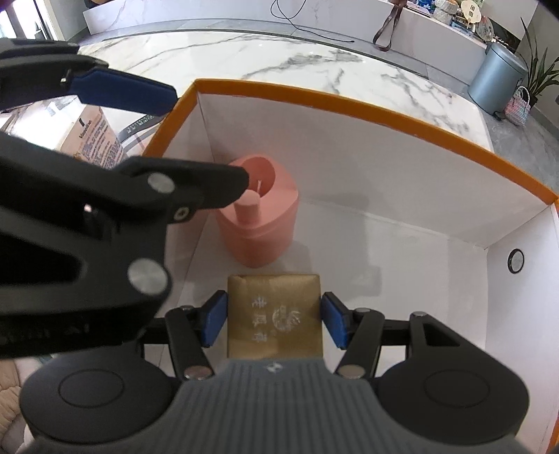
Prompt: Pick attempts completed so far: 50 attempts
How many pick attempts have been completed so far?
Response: 50 attempts

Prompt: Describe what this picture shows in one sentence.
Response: A black gripper holds a small gold-brown box inside a white open container with an orange-brown rim, next to a pink object, with a marbled tabletop behind.

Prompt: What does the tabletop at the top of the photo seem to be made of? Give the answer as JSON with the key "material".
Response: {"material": "marble or a marble-look surface"}

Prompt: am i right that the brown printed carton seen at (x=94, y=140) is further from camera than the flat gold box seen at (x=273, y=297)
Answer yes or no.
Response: Yes.

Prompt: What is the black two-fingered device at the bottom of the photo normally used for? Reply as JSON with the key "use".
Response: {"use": "gripping and picking up objects"}

